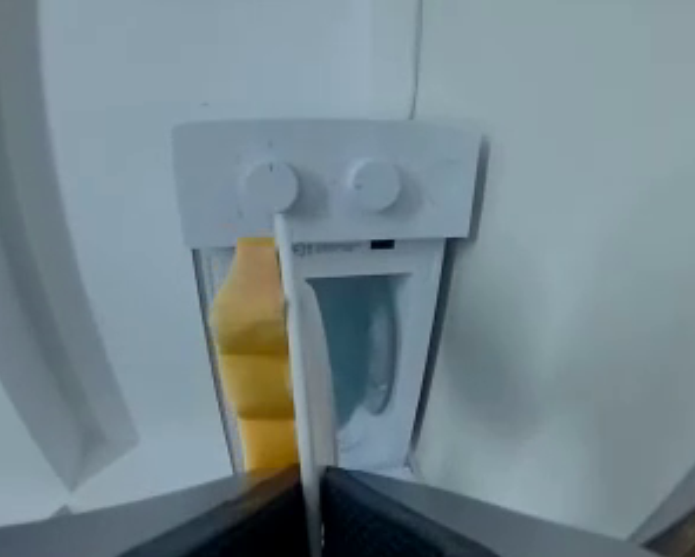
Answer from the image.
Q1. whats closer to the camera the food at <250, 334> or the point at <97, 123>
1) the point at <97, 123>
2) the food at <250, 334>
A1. 2) the food at <250, 334>

